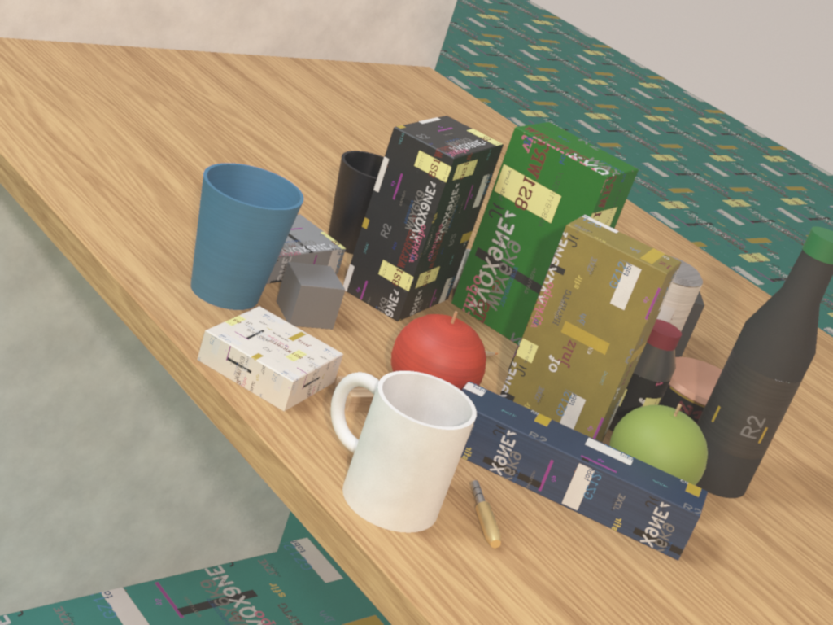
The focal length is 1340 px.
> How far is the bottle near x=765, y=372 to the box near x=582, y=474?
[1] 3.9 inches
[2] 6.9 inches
2
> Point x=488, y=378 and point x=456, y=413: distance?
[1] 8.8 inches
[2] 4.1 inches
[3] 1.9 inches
1
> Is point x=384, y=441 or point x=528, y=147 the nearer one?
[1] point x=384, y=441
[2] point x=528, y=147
1
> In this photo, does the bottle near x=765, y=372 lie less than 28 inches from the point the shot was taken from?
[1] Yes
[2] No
2
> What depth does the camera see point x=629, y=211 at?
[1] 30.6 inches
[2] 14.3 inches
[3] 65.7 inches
3
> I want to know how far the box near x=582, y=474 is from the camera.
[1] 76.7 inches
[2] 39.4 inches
2
